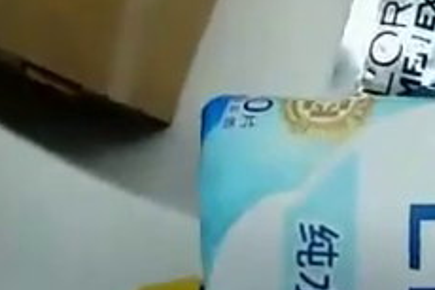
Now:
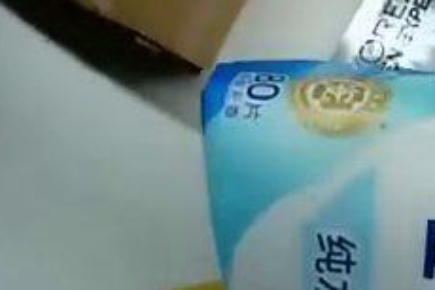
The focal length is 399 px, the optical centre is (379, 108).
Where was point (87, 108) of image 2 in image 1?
[49, 198]
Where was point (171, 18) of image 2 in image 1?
[84, 35]
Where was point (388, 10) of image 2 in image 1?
out of view
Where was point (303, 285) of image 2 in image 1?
moved
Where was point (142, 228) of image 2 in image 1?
out of view
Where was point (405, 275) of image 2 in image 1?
moved
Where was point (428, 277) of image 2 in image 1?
moved
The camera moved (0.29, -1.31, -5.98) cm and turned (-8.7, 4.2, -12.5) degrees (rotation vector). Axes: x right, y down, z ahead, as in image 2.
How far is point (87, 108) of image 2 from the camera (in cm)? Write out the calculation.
In image 1: (49, 198)
Lens distortion: too large to triangulate
Estimated depth ~ 18.1 cm
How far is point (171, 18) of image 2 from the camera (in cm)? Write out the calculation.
In image 1: (84, 35)
Lens distortion: too large to triangulate
Estimated depth ~ 12.9 cm
